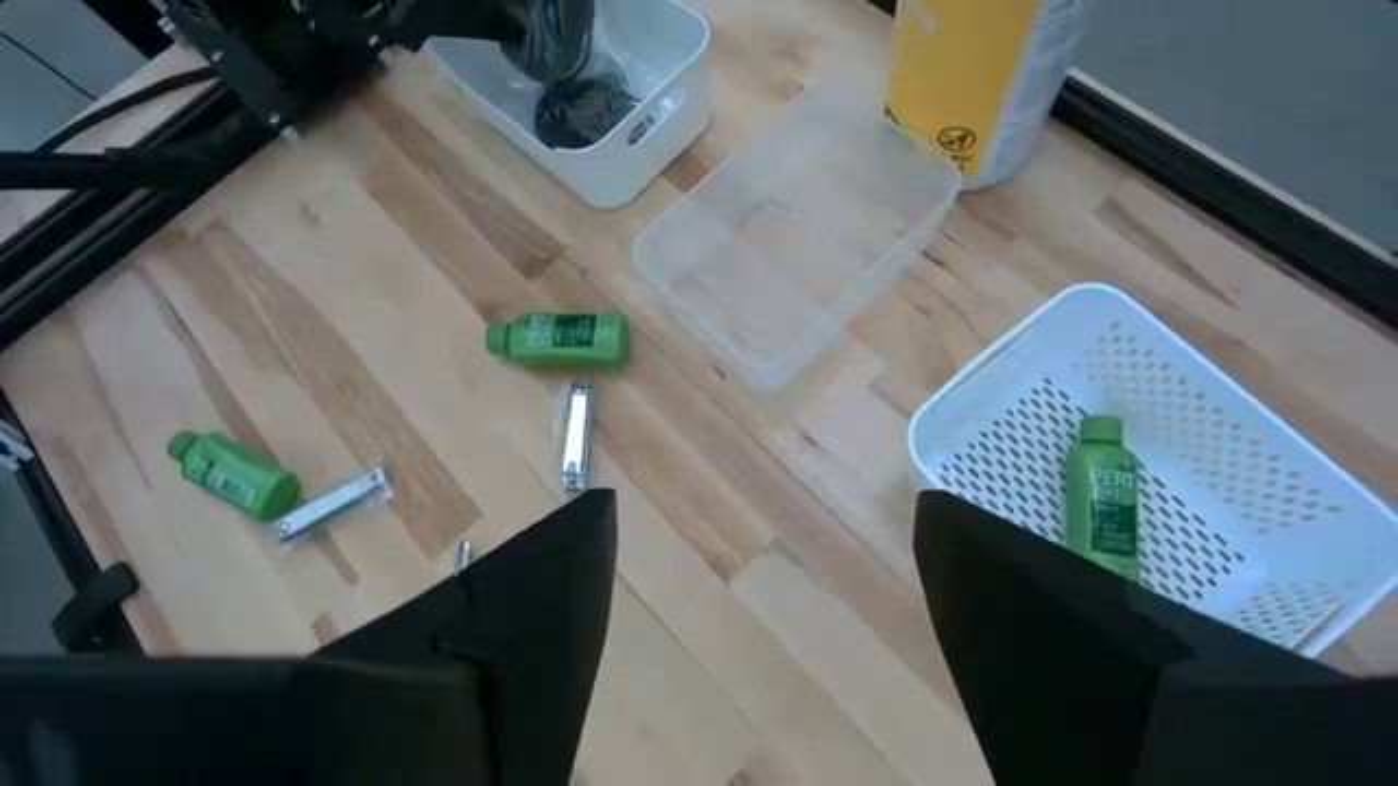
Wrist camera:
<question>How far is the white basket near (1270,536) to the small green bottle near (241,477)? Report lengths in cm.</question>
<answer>Approx. 63.9 cm</answer>
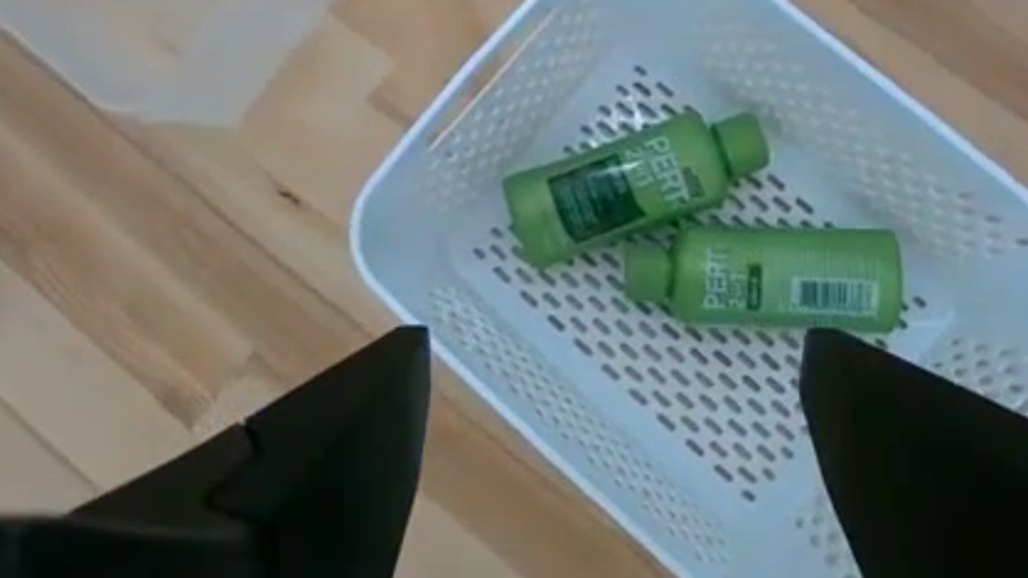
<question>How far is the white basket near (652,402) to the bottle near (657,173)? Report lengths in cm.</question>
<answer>Approx. 9.0 cm</answer>
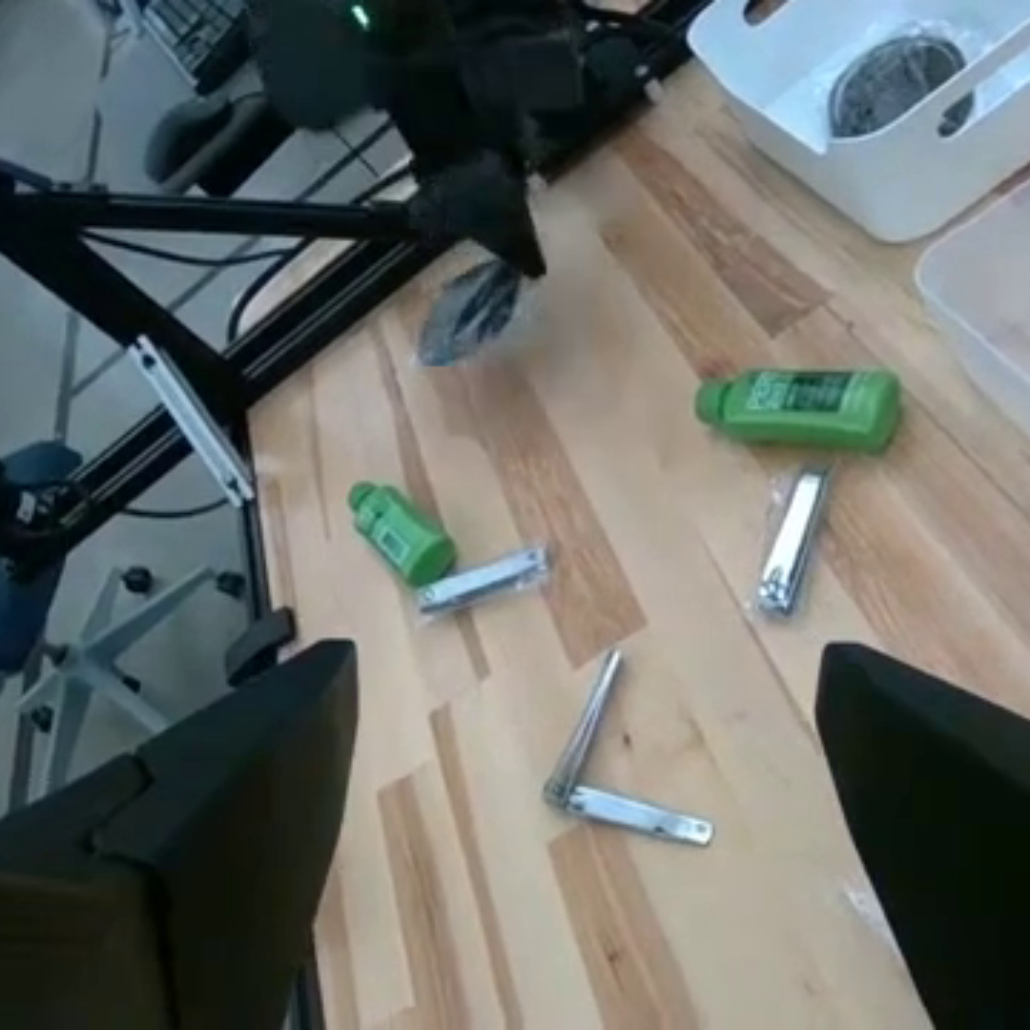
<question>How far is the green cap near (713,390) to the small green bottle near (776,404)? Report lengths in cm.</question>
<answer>Approx. 4.2 cm</answer>
